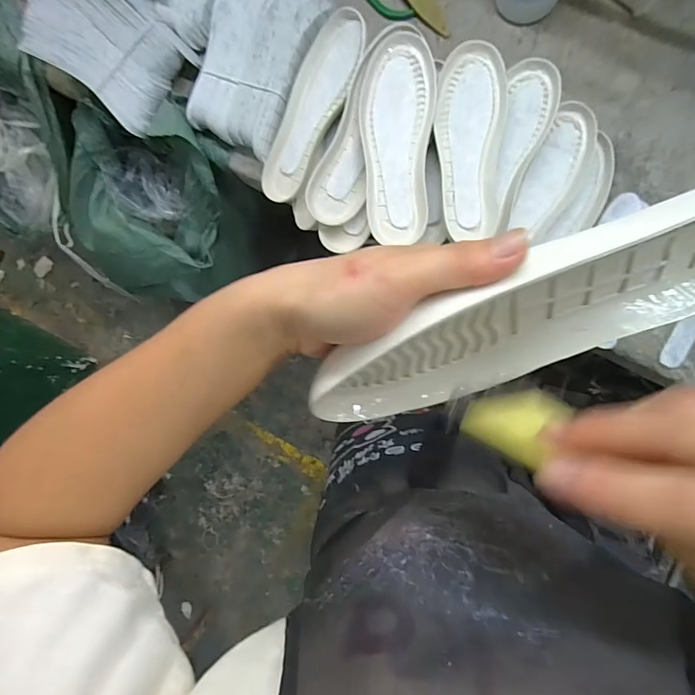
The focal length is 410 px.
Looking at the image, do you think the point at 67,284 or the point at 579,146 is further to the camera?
the point at 67,284

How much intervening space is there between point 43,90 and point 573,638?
101.2cm

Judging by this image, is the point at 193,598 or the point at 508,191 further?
the point at 193,598

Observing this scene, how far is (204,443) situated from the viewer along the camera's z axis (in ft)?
4.615

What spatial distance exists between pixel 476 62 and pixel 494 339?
48.1 cm

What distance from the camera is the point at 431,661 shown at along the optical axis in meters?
0.192

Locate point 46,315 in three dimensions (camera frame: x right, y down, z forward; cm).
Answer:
(-109.5, -11.7, 150.7)

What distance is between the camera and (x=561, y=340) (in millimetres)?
239

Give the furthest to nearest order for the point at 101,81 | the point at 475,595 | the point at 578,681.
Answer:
the point at 101,81
the point at 475,595
the point at 578,681

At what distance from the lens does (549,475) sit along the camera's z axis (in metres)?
0.172

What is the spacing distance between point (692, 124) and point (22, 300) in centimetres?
190.3

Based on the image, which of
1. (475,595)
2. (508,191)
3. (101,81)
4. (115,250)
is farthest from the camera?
(115,250)

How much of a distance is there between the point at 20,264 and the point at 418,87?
159.0cm

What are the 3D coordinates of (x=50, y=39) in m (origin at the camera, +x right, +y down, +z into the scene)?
(-0.439, -0.456, 0.613)

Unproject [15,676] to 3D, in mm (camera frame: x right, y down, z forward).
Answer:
(-133, 131, 165)

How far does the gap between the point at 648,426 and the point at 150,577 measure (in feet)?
0.929

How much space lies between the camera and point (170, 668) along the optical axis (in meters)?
0.207

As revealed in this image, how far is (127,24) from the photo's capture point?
60.8 centimetres

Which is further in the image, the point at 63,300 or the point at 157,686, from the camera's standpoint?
the point at 63,300

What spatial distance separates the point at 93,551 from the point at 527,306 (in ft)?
0.904

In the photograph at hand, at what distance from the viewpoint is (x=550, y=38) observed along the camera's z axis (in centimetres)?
58.8

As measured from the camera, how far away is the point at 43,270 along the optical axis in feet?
4.886

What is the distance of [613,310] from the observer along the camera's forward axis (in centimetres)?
23.4
